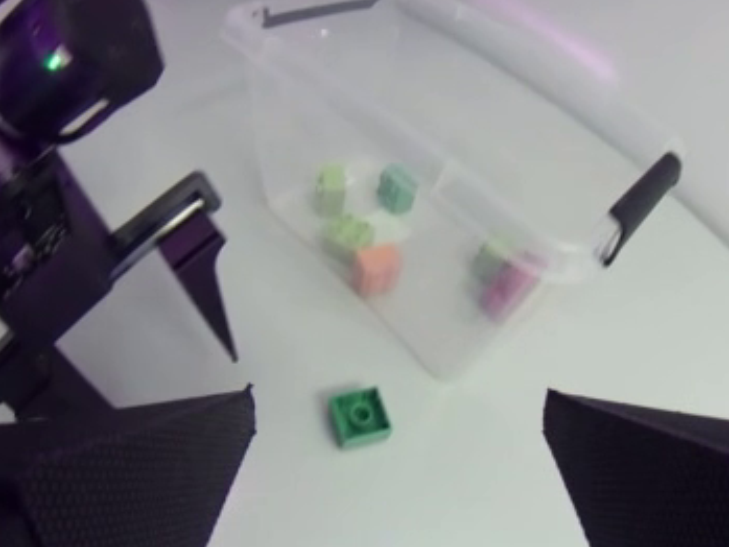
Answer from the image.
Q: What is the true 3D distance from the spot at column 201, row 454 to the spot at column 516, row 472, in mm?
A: Looks like 272 millimeters.
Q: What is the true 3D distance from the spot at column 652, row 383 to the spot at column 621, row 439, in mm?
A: Looks like 355 millimeters.
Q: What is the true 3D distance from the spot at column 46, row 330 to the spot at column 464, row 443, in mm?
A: Looks like 260 millimeters.
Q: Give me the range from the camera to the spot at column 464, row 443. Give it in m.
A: Somewhere near 0.302 meters.
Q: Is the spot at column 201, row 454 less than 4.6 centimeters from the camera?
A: no
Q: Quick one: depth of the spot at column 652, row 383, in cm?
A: Close to 34.8 centimeters.
